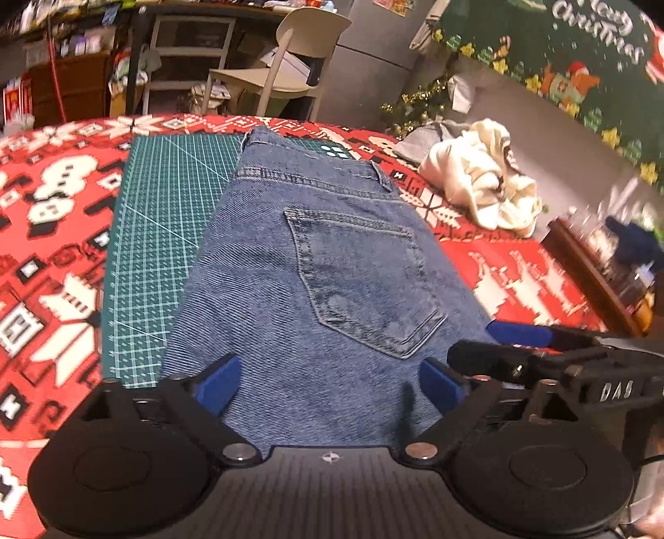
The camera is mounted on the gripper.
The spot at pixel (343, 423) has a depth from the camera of 0.15 m.
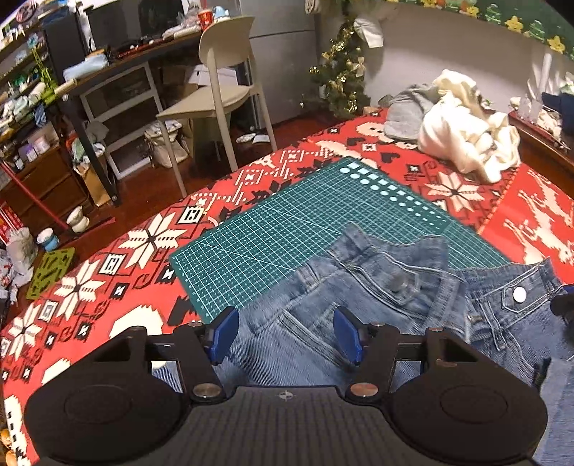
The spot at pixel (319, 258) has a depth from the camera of 0.25 m.
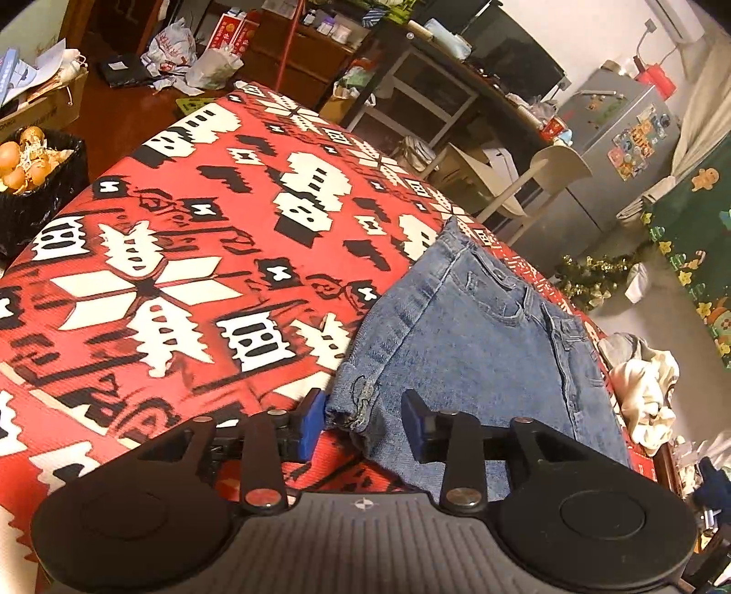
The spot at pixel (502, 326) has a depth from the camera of 0.33 m.
